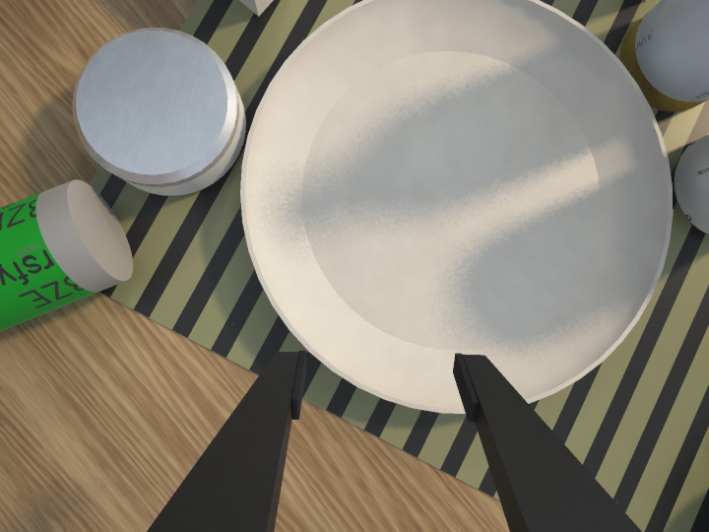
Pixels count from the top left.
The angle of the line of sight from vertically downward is 5 deg.
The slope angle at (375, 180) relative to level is 0 deg.
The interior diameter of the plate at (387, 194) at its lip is 24cm.
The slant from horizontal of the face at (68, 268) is 39 deg.
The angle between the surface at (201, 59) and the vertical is 90 deg.
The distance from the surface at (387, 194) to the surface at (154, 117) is 13cm.
